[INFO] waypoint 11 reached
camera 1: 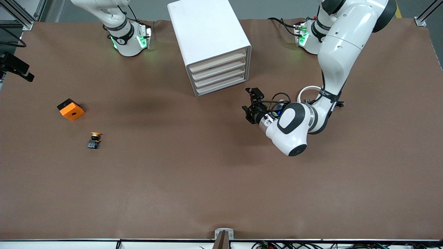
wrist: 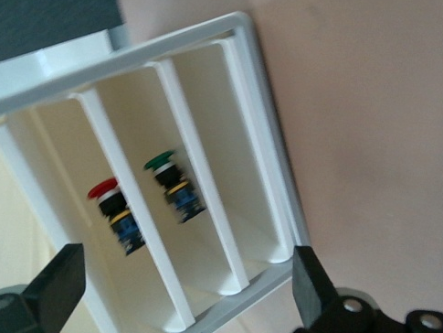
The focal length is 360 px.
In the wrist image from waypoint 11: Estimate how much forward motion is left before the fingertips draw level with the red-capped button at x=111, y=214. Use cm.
19.3 centimeters
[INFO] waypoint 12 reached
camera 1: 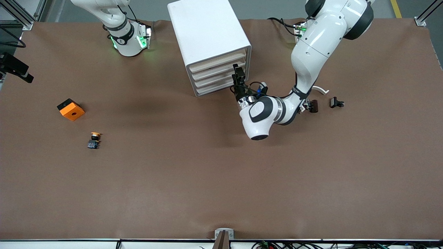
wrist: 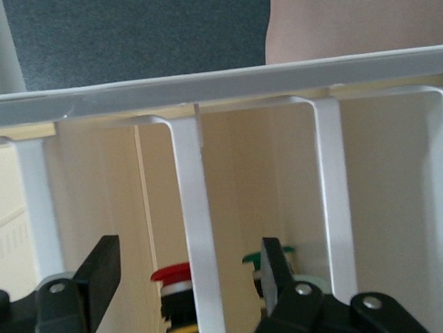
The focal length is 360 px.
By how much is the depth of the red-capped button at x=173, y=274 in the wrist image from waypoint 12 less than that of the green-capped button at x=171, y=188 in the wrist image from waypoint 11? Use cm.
14.7 centimeters
